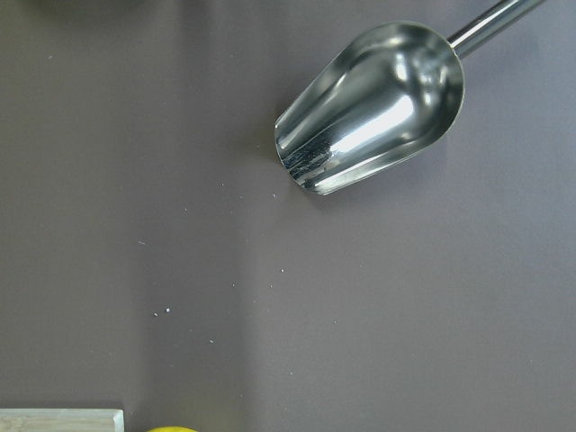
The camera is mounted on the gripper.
what is distance of the spot at [494, 33] to the camera
Measure in cm. Answer in JSON.
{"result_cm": 29.4}

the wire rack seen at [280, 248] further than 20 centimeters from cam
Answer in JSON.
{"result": null}

What depth would a depth sensor at the camera report for the metal scoop seen at [377, 103]? Measure in cm. Answer in JSON.
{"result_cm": 31.7}

